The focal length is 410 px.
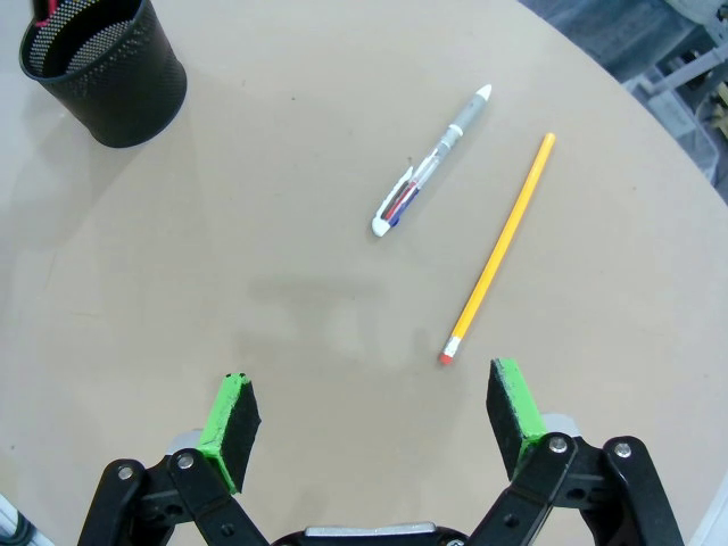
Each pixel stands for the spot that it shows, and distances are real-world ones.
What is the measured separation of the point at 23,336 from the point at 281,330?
0.188 metres

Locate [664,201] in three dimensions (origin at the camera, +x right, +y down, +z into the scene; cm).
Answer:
(26.7, -7.3, 29.5)

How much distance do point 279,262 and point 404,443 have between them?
0.447 ft

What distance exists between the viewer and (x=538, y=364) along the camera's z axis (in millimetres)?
264

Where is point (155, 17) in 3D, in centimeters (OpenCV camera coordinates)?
(-11.3, -14.3, 16.9)

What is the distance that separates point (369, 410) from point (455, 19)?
298 mm

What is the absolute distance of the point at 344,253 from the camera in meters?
0.251

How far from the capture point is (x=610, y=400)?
27.1 cm

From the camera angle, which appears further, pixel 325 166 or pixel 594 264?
pixel 594 264

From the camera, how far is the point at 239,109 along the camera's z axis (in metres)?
0.248

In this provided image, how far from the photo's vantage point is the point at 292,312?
0.798ft

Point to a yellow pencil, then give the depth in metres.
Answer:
(494, 264), 0.259 metres

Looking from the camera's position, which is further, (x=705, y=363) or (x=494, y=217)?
(x=705, y=363)

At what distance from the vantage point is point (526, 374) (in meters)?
0.262

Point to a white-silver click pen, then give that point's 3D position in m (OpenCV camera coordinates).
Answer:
(432, 159), at (0.044, -0.080, 0.257)

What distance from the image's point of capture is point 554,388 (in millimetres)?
264

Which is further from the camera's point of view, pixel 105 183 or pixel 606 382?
pixel 606 382

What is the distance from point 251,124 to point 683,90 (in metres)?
1.881

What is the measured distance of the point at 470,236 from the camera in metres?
0.264
